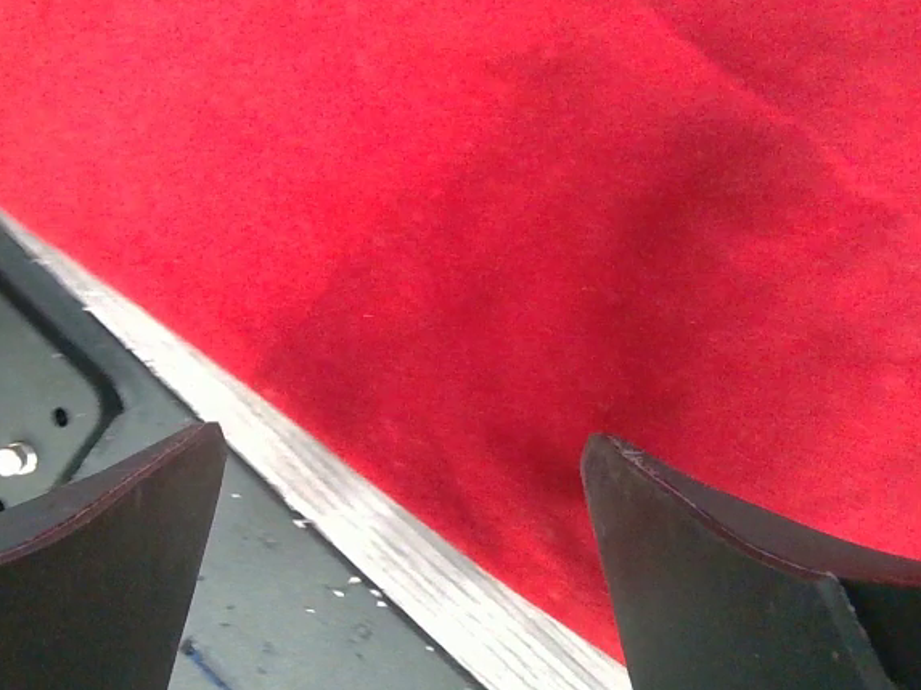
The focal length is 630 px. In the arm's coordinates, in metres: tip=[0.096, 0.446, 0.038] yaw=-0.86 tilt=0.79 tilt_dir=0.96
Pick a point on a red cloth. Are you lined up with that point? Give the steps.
Red cloth: pixel (484, 225)
Spot straight below the gripper: (416, 434)
Offset right in the picture ~ 0.017 m
Offset up in the picture ~ 0.052 m
Picture right, in the arm's axes = (cos(yaw), sin(yaw)) = (cos(-0.86), sin(-0.86)) = (0.652, -0.758)
Picture up, in the arm's axes = (-sin(yaw), cos(yaw)) = (0.758, 0.652)
Move = offset right * picture right + offset up * picture up = 0.017 * (0.652, -0.758) + 0.052 * (0.758, 0.652) = (0.051, 0.021) m
Target = tip + move = (0.096, 0.446) + (0.051, 0.021) = (0.147, 0.467) m
Distance to move = sqrt(0.051**2 + 0.021**2) = 0.055 m
Lined up (within 0.02 m)? 0.055 >= 0.02, so no
